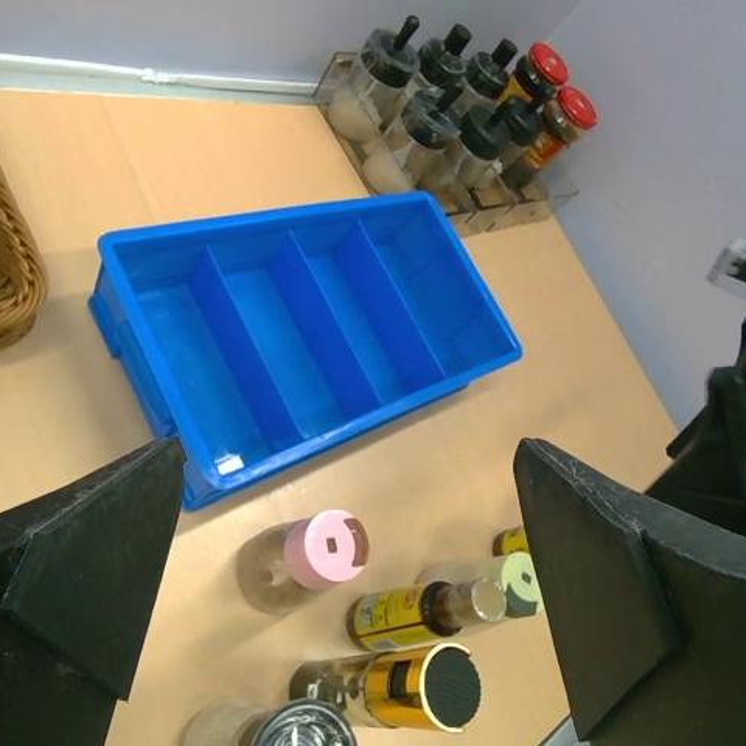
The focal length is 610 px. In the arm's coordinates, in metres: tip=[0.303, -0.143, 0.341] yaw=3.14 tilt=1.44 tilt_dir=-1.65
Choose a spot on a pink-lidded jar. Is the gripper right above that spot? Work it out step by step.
Pink-lidded jar: at (330, 547)
Going straight down, the gripper lands at: (122, 628)
Gap right in the image ≈ 0.102 m
Gap up in the image ≈ 0.041 m
Image right, in the arm's axes = (cos(yaw), sin(yaw)) = (cos(3.14), sin(3.14)) = (-1.000, 0.002)
Image up, in the arm's axes = (-sin(yaw), cos(yaw)) = (-0.002, -1.000)
Move = gap right * image right + gap up * image up = 0.102 * (-1.000, 0.002) + 0.041 * (-0.002, -1.000) = (-0.102, -0.041) m
Target = tip + move = (0.303, -0.143) + (-0.102, -0.041) = (0.201, -0.184) m
Distance to move = sqrt((-0.102)^2 + (-0.041)^2) = 0.110 m
Lined up (within 0.02 m)? 0.110 >= 0.02, so no
